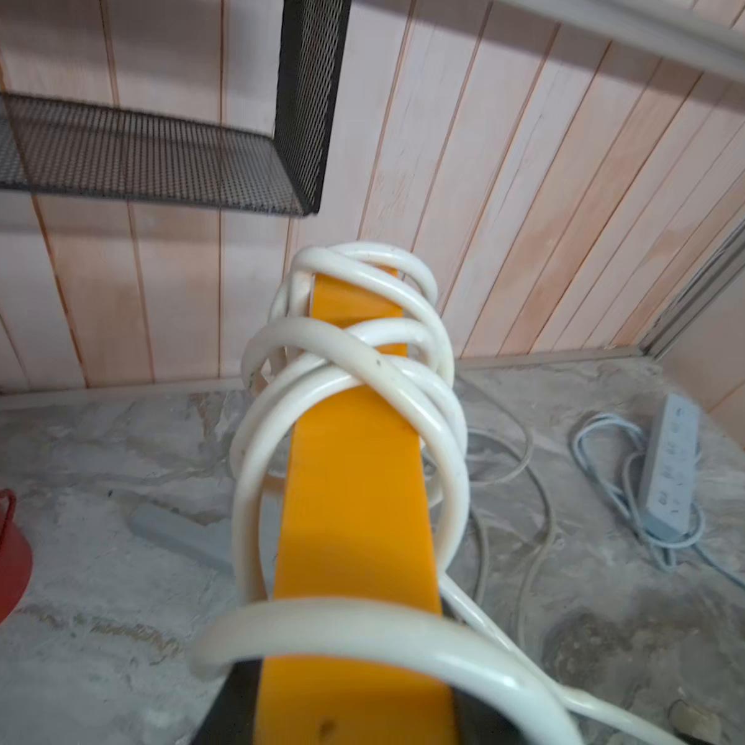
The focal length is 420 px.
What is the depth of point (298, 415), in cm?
9.6
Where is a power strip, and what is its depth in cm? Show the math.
Location: (669, 467)
Edges: (643, 464), (695, 469)
Apparent span = √((695 − 643)² + (469 − 464)²) = 52 px
Actual span ≈ 6.3 cm
Distance = focal length × actual span / apparent span = 420 × 6.3 / 52 = 50.9 cm
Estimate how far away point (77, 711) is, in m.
0.27
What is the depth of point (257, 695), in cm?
6.2
